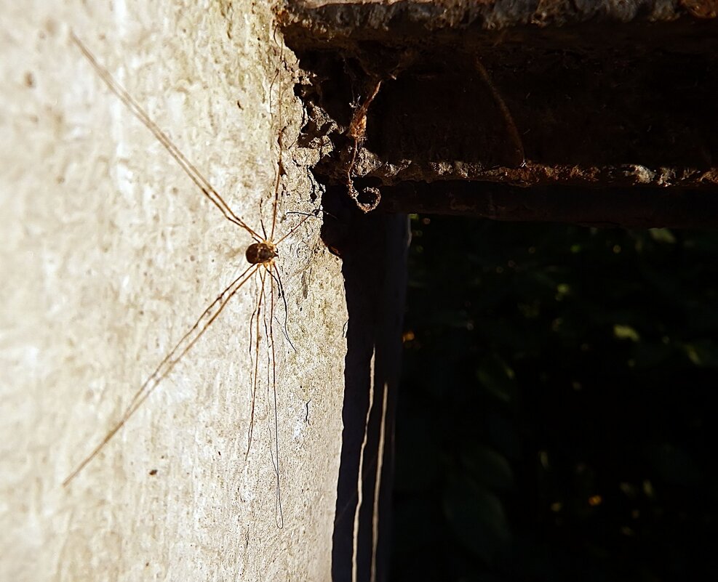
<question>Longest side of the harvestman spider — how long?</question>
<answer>Around 9.0 cm.</answer>
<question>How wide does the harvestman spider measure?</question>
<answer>Around 5.1 cm.</answer>
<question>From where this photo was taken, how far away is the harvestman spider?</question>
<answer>Around 17.6 cm.</answer>
